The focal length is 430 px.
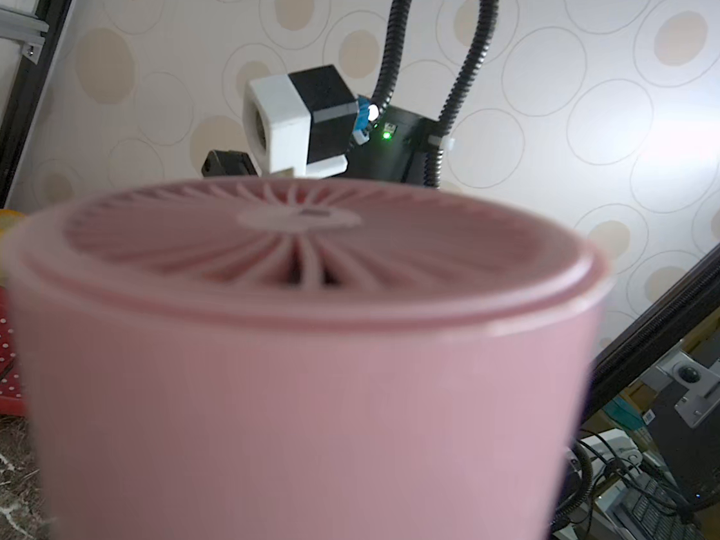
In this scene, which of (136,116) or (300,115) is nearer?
(300,115)

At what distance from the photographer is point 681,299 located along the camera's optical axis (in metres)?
0.73

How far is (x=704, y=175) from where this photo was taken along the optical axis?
27.55 inches

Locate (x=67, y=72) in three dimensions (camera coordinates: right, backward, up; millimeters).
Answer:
(-482, -648, 306)

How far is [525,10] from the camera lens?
63.8 centimetres

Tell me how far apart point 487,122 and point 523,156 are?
0.233 ft

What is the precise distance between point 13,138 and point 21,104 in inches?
2.30

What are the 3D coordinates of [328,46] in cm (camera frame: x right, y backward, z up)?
(-5.2, -64.5, 30.6)

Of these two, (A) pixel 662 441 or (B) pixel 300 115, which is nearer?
(B) pixel 300 115

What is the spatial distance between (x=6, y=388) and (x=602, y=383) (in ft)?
2.95

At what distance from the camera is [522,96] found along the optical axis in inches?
26.32

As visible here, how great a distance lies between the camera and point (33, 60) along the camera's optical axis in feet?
2.02

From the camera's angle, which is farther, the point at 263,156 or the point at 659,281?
the point at 659,281

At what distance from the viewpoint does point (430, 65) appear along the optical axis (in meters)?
0.66

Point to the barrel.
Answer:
(305, 399)

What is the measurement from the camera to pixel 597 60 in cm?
65.6

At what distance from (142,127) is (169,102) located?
63mm

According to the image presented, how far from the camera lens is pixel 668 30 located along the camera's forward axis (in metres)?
0.65
